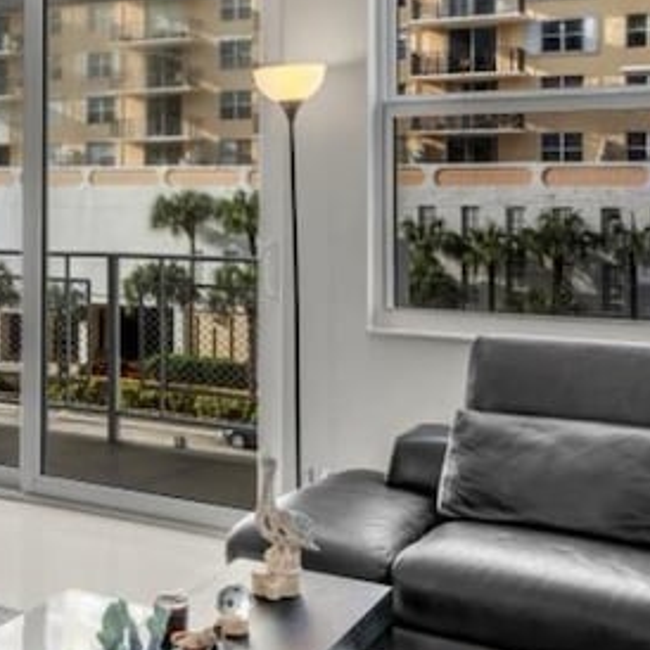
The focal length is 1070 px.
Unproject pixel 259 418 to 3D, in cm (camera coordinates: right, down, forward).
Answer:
(-26, 38, 440)

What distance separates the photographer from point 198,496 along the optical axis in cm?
462

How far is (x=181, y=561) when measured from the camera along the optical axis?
410 cm

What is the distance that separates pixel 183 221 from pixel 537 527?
7.23ft

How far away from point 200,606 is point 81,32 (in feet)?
10.3

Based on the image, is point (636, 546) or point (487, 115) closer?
point (636, 546)

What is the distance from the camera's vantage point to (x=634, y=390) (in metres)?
3.16

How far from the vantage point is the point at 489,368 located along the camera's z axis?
3.39 m

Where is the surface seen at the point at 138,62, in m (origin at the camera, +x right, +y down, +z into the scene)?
(-0.81, -1.15, 4.63)

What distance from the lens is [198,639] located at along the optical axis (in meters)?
2.16

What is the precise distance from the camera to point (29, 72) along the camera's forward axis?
4.85m

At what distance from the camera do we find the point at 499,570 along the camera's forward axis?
2.70 meters

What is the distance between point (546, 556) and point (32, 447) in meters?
2.95

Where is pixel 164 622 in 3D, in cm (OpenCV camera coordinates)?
(-30, 56, 208)

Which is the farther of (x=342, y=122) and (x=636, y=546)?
(x=342, y=122)

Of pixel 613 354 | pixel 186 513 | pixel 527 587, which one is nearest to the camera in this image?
pixel 527 587

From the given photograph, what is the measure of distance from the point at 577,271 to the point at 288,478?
138 cm

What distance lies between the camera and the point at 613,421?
124 inches

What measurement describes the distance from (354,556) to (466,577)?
316 millimetres

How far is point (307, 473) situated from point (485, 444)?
1.16 meters

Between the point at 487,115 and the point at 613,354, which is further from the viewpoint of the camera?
the point at 487,115

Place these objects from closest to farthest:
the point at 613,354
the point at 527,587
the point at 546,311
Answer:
the point at 527,587
the point at 613,354
the point at 546,311

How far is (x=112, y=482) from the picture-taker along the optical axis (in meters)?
4.86
